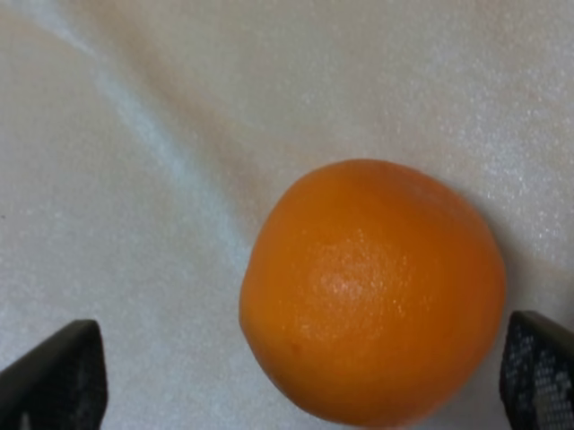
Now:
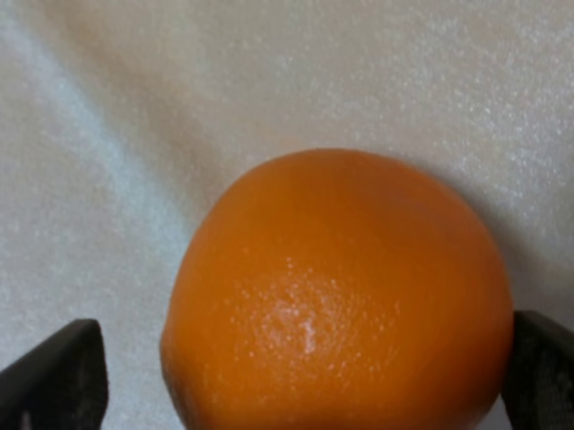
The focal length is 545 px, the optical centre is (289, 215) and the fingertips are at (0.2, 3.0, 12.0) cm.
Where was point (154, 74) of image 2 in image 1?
[209, 109]
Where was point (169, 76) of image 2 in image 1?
[219, 111]
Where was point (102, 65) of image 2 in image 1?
[172, 103]
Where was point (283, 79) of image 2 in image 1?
[307, 111]
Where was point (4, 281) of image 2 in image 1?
[76, 277]
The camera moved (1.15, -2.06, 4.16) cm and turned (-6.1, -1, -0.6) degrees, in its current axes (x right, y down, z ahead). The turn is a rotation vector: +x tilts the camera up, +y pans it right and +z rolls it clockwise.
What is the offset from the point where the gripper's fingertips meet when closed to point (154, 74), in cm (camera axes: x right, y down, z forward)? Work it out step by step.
In image 1: (209, 109)
Lens distortion: small
Corrected for the turn = (209, 109) rotated by (6.1, 1, 0.6) degrees = (218, 47)
Disparity in x = 218 - 154 = 64 px
Pixels from centre = 218 - 289 = -71 px
Depth = (focal length * move right - pixels from centre * move ahead) / disparity = (545 * 1.15 - (-71) * 4.16) / 64 = (626.75 - (-295.36)) / 64 = 922.11 / 64 = 14.4 cm
Right of the camera = (x - centre x) * depth / focal length = (154 - 289) * 14.4 / 545 = -3.6 cm
Down from the camera = (y - centre y) * depth / focal length = (74 - 215) * 14.4 / 545 = -3.7 cm
From the fingertips = (right, down, depth) - fingertips = (-3.6, -3.7, 14.4) - (0.2, 3.0, 12.0) = (-3.8, -6.7, 2.4) cm
Between the fingers? no
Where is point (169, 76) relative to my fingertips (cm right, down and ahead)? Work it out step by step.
In image 1: (219, 111)
Lens distortion: small
Corrected for the turn = (219, 111) rotated by (6.1, 1, 0.6) degrees = (228, 49)
Disparity in x = 228 - 169 = 59 px
Pixels from centre = 228 - 289 = -61 px
Depth = (focal length * move right - pixels from centre * move ahead) / disparity = (545 * 1.15 - (-61) * 4.16) / 59 = (626.75 - (-253.76)) / 59 = 880.51 / 59 = 14.9 cm
Right of the camera = (x - centre x) * depth / focal length = (169 - 289) * 14.9 / 545 = -3.3 cm
Down from the camera = (y - centre y) * depth / focal length = (76 - 215) * 14.9 / 545 = -3.8 cm
From the fingertips = (right, down, depth) - fingertips = (-3.3, -3.8, 14.9) - (0.2, 3.0, 12.0) = (-3.5, -6.8, 2.9) cm
Between the fingers? no
